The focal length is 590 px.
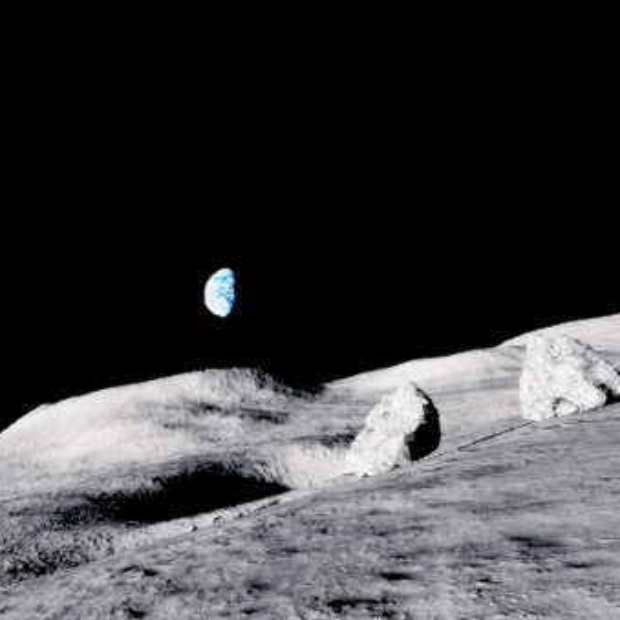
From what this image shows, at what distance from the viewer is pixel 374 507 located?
1485cm

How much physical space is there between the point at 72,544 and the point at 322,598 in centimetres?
7991

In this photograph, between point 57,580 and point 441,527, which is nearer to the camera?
point 441,527

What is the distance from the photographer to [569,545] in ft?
25.9

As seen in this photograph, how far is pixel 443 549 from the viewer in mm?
8844

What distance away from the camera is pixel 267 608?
779 cm

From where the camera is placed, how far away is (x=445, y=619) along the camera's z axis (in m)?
6.18

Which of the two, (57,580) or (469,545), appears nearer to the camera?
(469,545)

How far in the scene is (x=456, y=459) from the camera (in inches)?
858

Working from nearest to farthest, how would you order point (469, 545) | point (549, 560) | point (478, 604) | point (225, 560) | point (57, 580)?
point (478, 604) → point (549, 560) → point (469, 545) → point (225, 560) → point (57, 580)

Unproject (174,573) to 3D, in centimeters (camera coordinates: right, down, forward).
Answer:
(-286, 550, 1184)

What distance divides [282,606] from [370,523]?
5.20 m

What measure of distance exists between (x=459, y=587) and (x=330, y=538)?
210 inches

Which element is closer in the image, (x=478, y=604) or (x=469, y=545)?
(x=478, y=604)

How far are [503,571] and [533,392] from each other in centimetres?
3623

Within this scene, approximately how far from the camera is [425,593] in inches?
279

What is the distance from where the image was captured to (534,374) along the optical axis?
1622 inches

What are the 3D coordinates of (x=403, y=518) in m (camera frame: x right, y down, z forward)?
(1.87, 4.40, 12.41)

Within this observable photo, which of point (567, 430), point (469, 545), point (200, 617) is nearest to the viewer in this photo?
point (200, 617)

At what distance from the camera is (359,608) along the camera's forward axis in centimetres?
704

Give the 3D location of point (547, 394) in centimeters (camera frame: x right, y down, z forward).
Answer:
(1560, 580, 4081)

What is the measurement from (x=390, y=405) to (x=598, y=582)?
37282 millimetres

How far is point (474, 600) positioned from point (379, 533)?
5032 mm
